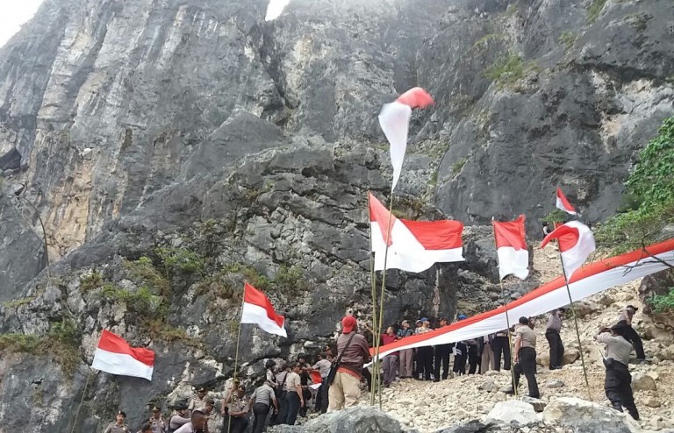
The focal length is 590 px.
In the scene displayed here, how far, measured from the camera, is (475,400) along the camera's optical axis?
31.0 feet

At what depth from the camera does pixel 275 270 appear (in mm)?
14703

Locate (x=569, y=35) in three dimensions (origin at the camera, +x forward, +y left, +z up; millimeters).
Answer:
(30562, -12111, 9455)

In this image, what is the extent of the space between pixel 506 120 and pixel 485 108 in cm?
218

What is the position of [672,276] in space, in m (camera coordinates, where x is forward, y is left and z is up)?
(10.69, -6.12, -1.10)

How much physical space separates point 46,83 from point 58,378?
41.6 metres

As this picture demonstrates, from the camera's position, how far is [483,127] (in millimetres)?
29266

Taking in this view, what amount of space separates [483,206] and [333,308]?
1479 centimetres

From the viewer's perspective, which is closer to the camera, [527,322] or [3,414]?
[527,322]

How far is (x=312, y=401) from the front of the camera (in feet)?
35.4

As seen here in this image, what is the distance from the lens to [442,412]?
8984mm

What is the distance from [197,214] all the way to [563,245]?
10.9 meters

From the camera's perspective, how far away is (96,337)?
13367 millimetres

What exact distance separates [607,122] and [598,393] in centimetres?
1994

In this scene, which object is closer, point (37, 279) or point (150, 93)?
point (37, 279)

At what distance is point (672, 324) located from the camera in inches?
412

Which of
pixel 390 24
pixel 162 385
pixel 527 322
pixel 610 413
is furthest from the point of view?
pixel 390 24

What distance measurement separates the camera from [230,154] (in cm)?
2231

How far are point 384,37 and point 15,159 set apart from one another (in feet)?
103

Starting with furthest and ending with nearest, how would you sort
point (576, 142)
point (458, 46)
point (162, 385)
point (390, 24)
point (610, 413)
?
point (390, 24) → point (458, 46) → point (576, 142) → point (162, 385) → point (610, 413)

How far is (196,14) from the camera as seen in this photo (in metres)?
45.9

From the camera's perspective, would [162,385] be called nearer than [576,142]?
Yes

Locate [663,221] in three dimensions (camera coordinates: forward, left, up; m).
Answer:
(9.54, -5.32, -0.08)
